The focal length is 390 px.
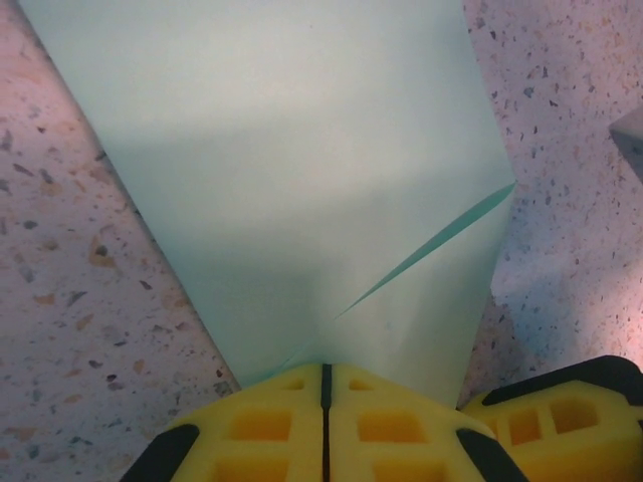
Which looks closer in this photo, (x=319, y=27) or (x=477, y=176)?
(x=319, y=27)

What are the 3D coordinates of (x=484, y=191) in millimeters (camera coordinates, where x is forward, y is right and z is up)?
(115, 48, 14)

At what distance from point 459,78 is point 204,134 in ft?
0.236

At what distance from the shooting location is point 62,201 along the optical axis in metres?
0.070

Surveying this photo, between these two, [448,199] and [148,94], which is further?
[448,199]

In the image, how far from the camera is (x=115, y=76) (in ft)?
0.237

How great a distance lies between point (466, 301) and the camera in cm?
11.5

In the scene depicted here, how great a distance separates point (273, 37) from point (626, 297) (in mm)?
161

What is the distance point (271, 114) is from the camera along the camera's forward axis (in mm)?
86

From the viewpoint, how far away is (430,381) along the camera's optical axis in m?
0.111

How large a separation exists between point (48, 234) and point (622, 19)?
0.611ft

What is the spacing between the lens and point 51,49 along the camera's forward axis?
6.8 centimetres

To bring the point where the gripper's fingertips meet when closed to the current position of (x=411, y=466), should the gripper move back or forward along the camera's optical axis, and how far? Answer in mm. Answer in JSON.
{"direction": "back", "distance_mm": 37}

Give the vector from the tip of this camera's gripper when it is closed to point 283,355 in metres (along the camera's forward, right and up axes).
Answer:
(-0.002, -0.010, 0.007)

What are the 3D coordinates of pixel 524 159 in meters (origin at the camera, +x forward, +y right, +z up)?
(0.121, 0.064, 0.025)

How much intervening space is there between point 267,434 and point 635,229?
160mm

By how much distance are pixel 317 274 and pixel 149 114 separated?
49 mm

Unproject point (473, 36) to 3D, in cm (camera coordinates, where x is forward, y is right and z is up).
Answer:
(10.9, 4.3, 5.7)

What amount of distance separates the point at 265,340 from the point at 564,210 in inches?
4.30

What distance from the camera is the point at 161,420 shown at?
0.264 ft

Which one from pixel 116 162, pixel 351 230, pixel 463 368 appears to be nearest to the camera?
pixel 116 162

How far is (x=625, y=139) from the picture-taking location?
144 mm

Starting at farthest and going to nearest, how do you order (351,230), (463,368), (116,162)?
(463,368) → (351,230) → (116,162)

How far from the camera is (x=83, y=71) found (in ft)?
0.230

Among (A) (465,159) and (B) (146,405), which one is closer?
(B) (146,405)

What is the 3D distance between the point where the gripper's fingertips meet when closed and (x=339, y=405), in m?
0.025

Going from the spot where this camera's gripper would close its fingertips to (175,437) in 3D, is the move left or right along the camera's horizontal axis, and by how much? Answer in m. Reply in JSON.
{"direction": "left", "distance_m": 0.023}
